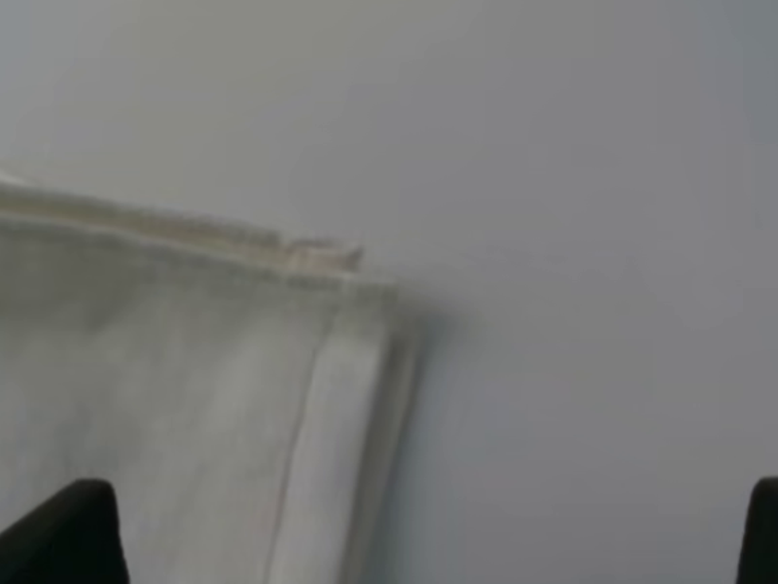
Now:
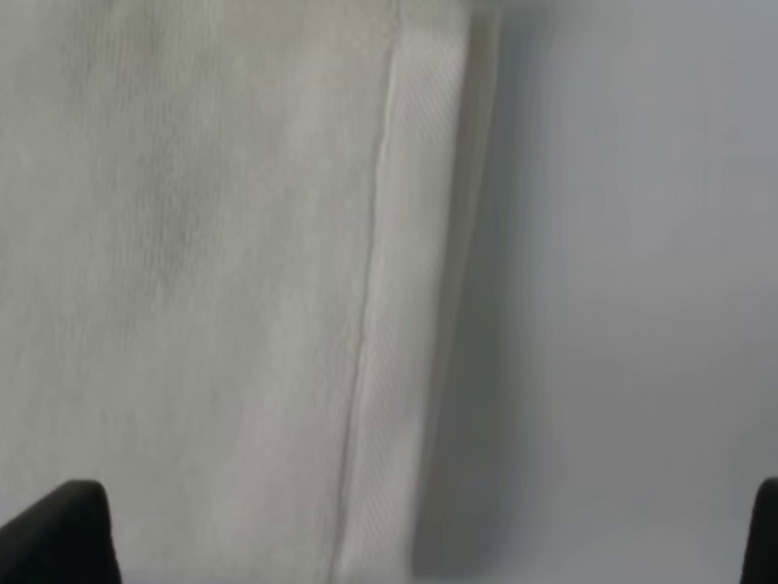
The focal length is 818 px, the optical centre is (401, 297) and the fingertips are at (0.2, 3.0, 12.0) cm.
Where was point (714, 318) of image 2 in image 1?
out of view
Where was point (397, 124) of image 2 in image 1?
[317, 415]
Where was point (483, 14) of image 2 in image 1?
[401, 333]
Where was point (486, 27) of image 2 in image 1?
[403, 345]
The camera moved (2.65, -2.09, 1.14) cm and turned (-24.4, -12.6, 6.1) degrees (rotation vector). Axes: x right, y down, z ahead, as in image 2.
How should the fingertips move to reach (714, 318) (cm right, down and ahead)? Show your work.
In image 1: out of view, so can't triangulate
Estimated depth ~ 22.2 cm
Right of the camera = (x - centre x) * depth / focal length = (714 - 401) * 22.2 / 818 = 8.5 cm
Down from the camera = (y - centre y) * depth / focal length = (318 - 297) * 22.2 / 818 = 0.6 cm
Offset = (right, down, depth) - fingertips = (8.5, 0.6, 22.2) - (0.2, 3.0, 12.0) = (8.3, -2.4, 10.2) cm
Would closing now pinch that exact spot? no
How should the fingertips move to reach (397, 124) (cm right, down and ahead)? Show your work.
In image 1: (317, 415)
Lens distortion: small
Corrected for the turn = (317, 415) rotated by (24.4, 12.6, -6.1) degrees = (494, 57)
Disparity in x = 494 - 397 = 97 px
Pixels from centre = 494 - 401 = 93 px
Depth = (focal length * move right - pixels from centre * move ahead) / disparity = (818 * 2.65 - 93 * 1.14) / 97 = (2167.7 - 106.02) / 97 = 2061.68 / 97 = 21.3 cm
Right of the camera = (x - centre x) * depth / focal length = (397 - 401) * 21.3 / 818 = -0.1 cm
Down from the camera = (y - centre y) * depth / focal length = (124 - 297) * 21.3 / 818 = -4.5 cm
Offset = (right, down, depth) - fingertips = (-0.1, -4.5, 21.3) - (0.2, 3.0, 12.0) = (-0.3, -7.5, 9.3) cm
Would closing now pinch that exact spot? no
